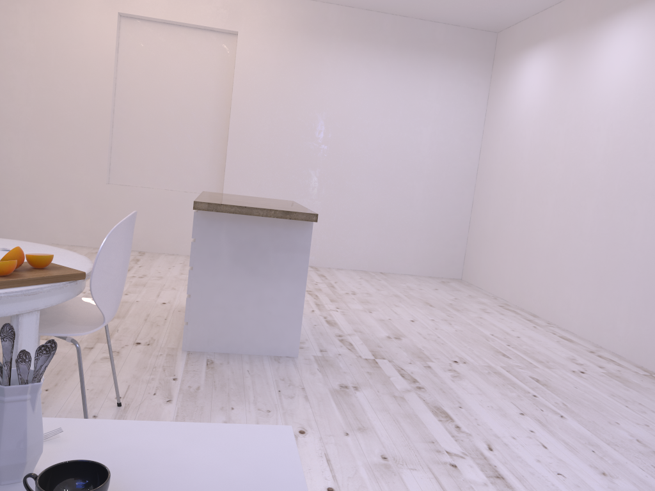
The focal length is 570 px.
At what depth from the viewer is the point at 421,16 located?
6.31 meters

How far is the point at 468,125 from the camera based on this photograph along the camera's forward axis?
669 cm

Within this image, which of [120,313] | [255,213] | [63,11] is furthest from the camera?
[63,11]

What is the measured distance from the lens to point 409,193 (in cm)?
667

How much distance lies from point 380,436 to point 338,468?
0.35 meters

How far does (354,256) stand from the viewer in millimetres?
6664

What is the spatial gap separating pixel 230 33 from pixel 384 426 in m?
5.04

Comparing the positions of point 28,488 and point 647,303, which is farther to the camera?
point 647,303

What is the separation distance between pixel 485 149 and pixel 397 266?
1711 millimetres

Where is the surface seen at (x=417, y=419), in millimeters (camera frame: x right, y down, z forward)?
(409, 794, 2584)

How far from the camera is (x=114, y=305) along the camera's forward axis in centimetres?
200

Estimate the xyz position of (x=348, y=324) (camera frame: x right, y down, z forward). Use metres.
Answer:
(0.16, 0.58, 4.15)

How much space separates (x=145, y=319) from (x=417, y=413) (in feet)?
6.26

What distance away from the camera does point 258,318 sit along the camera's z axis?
10.5 feet

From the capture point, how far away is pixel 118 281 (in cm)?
197

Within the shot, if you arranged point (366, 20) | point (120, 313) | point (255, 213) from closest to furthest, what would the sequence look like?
point (255, 213) < point (120, 313) < point (366, 20)

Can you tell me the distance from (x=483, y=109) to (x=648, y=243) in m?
3.17

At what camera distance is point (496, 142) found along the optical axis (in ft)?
20.9

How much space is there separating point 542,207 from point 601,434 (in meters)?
3.03

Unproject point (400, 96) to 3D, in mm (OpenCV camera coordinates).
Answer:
(832, -1711, 6497)

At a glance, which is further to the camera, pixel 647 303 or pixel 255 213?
pixel 647 303

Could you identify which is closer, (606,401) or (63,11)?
(606,401)

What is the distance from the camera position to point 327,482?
1963 millimetres
